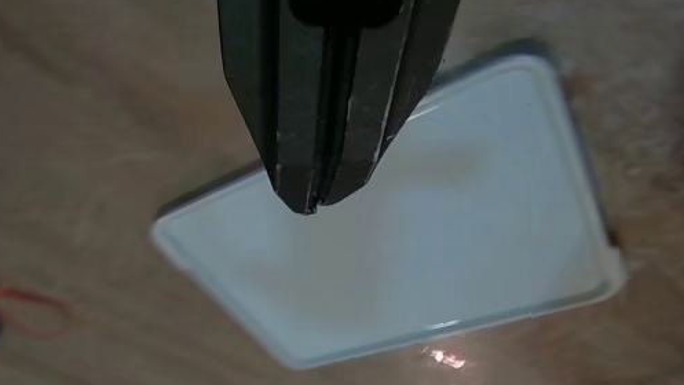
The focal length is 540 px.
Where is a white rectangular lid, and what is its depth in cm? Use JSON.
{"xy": [474, 228], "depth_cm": 25.3}
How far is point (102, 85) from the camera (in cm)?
22.8
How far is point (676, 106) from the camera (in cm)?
20.4
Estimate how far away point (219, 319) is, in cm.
33.6
